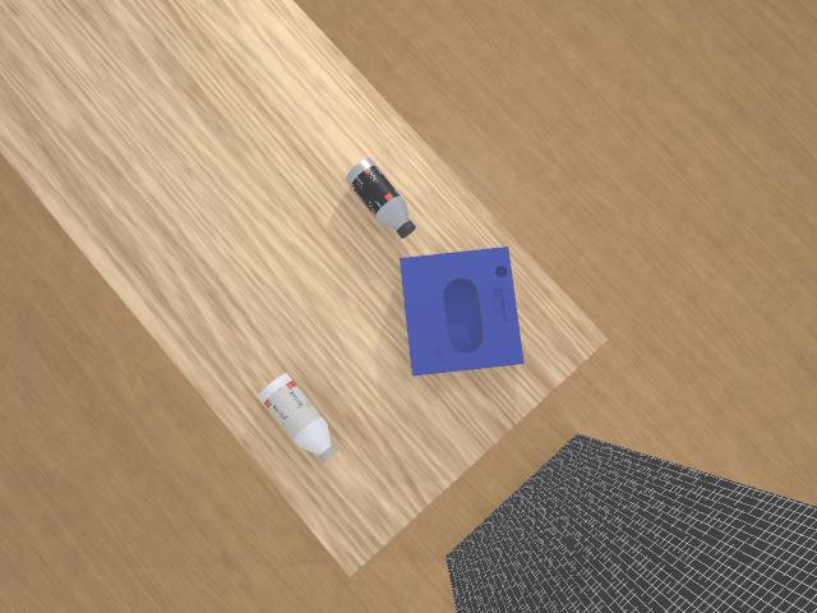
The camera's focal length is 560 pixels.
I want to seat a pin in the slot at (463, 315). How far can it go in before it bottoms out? 3 cm
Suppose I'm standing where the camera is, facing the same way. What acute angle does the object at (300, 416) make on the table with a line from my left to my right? 50 deg
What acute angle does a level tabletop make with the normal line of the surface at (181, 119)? 90 deg
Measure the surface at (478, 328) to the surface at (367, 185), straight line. 29 cm
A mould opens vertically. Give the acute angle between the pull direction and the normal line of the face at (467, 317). 0 deg
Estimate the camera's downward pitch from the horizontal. 82 deg
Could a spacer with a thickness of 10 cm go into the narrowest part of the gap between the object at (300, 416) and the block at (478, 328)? Yes
